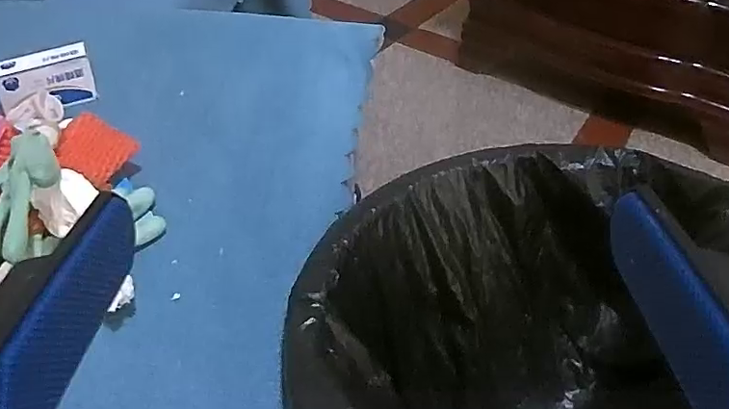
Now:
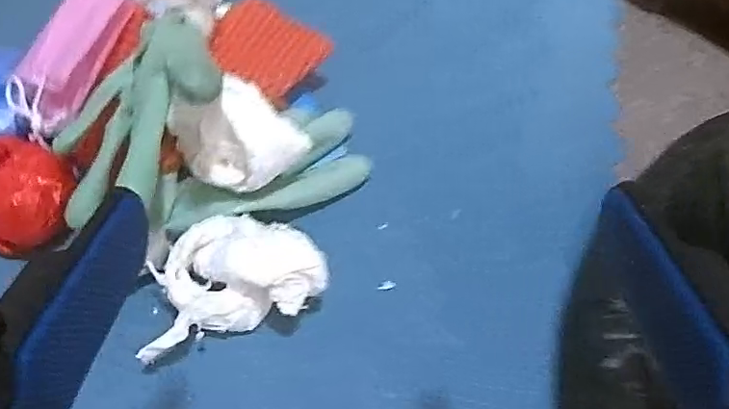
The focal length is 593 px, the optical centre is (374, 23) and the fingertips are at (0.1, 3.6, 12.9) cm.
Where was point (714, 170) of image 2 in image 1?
[410, 207]
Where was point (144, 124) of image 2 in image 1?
[17, 205]
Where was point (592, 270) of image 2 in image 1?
[303, 278]
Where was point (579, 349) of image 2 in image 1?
[289, 327]
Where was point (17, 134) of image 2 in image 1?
out of view
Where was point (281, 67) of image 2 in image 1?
[104, 161]
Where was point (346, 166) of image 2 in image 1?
[150, 224]
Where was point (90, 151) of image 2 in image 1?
out of view
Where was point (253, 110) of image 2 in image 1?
[80, 190]
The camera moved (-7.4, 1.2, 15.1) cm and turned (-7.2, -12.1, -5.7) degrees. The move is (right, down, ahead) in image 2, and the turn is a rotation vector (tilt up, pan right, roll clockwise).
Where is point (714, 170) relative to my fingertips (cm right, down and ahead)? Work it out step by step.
Same point in image 1: (410, 207)
Lens distortion: too large to triangulate
Estimated depth ≈ 26.6 cm
Right of the camera ≈ 17.8 cm
Down from the camera ≈ 7.7 cm
Offset = (right, down, depth) - fingertips = (17.8, 7.7, 26.6) - (0.1, 3.6, 12.9) = (17.7, 4.1, 13.7) cm
If I closed now, would that point be between the fingertips? no
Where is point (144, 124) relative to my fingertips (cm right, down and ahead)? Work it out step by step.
Same point in image 1: (17, 205)
Lens distortion: too large to triangulate
Estimated depth ≈ 23.3 cm
Right of the camera ≈ -9.6 cm
Down from the camera ≈ 4.2 cm
Offset = (right, down, depth) - fingertips = (-9.6, 4.2, 23.3) - (0.1, 3.6, 12.9) = (-9.7, 0.6, 10.4) cm
If I closed now, would that point be between the fingertips? no
